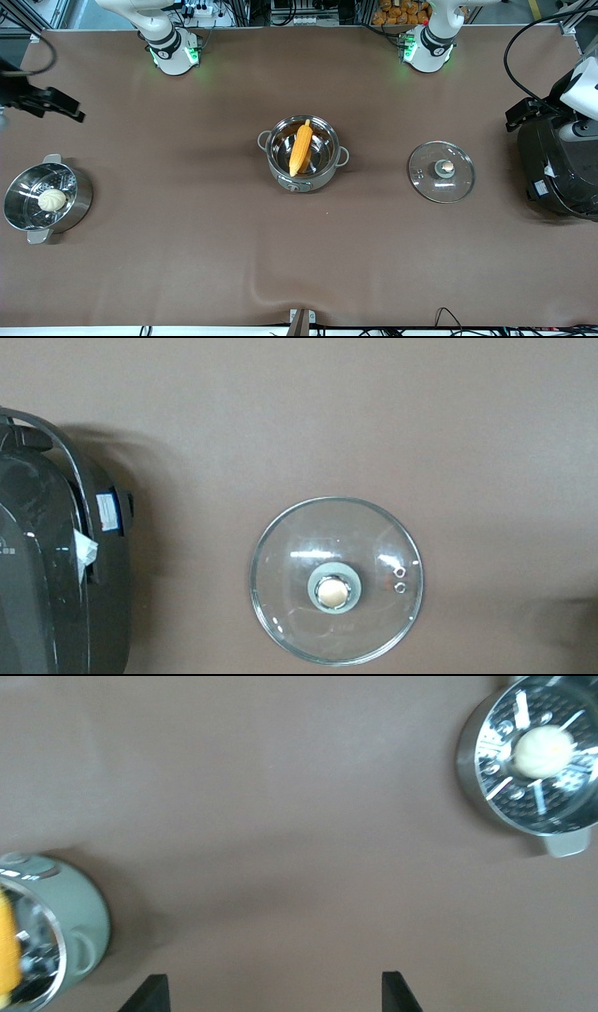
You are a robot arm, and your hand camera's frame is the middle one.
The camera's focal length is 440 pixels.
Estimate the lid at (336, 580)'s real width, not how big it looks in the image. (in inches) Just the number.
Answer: 9.4
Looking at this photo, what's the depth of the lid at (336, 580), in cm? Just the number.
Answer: 56.0
